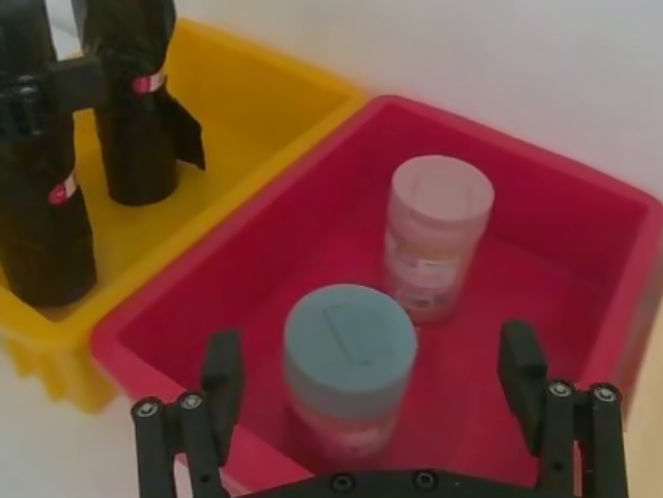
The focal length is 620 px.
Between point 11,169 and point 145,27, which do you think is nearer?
point 11,169

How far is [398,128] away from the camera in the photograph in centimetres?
38.0

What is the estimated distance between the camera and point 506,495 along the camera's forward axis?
0.365ft

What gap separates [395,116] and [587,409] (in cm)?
26.1

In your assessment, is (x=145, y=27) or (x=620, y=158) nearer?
(x=145, y=27)

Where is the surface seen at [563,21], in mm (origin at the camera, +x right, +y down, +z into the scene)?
(122, -119, 312)

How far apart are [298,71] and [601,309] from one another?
0.235 meters

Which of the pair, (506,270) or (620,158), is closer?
(620,158)

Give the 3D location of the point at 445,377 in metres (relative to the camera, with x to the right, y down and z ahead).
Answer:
(0.058, 0.065, 0.320)

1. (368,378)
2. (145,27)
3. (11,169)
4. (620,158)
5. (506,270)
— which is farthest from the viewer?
(506,270)

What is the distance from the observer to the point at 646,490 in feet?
0.943

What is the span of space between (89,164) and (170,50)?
10.4cm

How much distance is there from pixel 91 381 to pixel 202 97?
247mm

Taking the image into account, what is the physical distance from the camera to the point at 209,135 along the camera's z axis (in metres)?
0.447

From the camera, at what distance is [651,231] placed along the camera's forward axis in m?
0.307

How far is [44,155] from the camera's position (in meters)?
0.269

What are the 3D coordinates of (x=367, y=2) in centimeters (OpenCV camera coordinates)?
(2.2, -15.2, 36.8)

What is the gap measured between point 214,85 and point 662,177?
29.8 cm

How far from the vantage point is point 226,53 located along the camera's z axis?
0.419 m

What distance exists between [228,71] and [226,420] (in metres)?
0.327

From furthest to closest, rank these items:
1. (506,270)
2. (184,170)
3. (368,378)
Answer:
(184,170) → (506,270) → (368,378)

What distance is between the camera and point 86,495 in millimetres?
271

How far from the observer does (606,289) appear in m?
0.328
